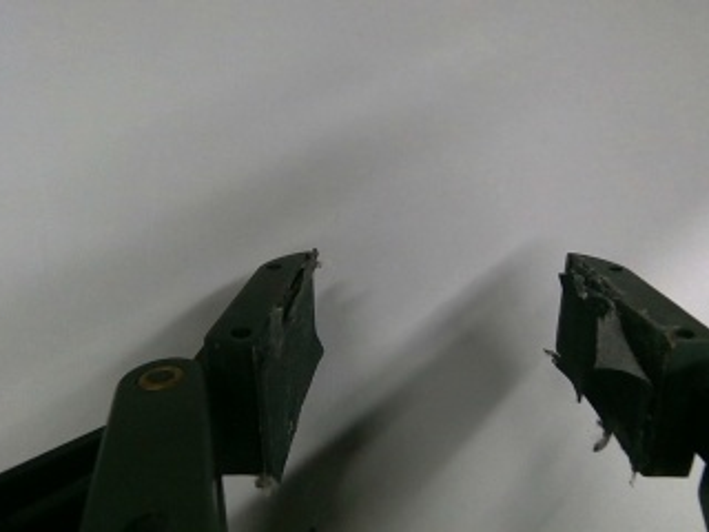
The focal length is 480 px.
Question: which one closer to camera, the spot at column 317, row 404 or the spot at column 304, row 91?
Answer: the spot at column 317, row 404

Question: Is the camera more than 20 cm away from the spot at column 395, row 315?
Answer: No

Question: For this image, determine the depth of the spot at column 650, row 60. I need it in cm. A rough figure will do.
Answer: Approximately 16 cm.

